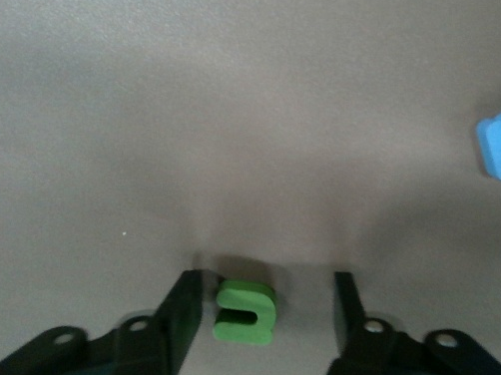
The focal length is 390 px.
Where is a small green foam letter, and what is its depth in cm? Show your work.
Location: (246, 318)
Endpoints: (242, 342), (249, 282)
Span in pixels = sqrt((249 - 242)^2 + (342 - 282)^2) = 60 px
Physical span: about 2.4 cm
Depth = focal length * physical span / span in pixels = 390 * 2.4 / 60 = 15.6 cm
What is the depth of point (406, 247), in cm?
15.6
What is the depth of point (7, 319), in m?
0.155
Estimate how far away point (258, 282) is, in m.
0.157
